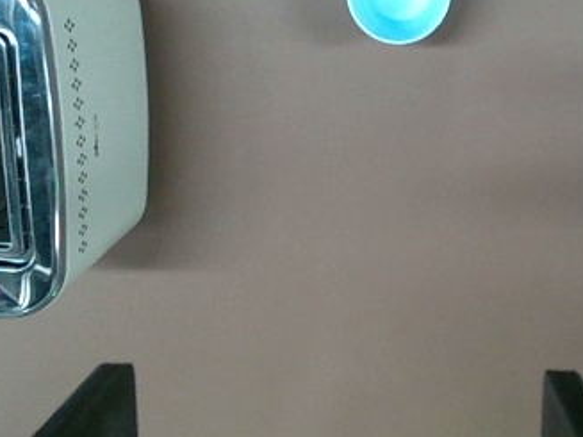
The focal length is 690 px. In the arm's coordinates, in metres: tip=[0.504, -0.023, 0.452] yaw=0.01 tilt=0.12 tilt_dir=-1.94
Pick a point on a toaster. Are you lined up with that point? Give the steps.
Toaster: at (18, 40)
Where the gripper would land: (395, 112)
Error right in the picture ~ -0.228 m
Error up in the picture ~ 0.078 m
Picture right, in the arm's axes = (cos(yaw), sin(yaw)) = (cos(0.01), sin(0.01)) = (1.000, 0.010)
Picture up, in the arm's axes = (-sin(yaw), cos(yaw)) = (-0.010, 1.000)
Move = error right * picture right + error up * picture up = -0.228 * (1.000, 0.010) + 0.078 * (-0.010, 1.000) = (-0.229, 0.076) m
Target = tip + move = (0.504, -0.023) + (-0.229, 0.076) = (0.275, 0.053) m
Distance to move = sqrt((-0.229)**2 + 0.076**2) = 0.241 m
Lined up (within 0.02 m)? 0.241 >= 0.02, so no
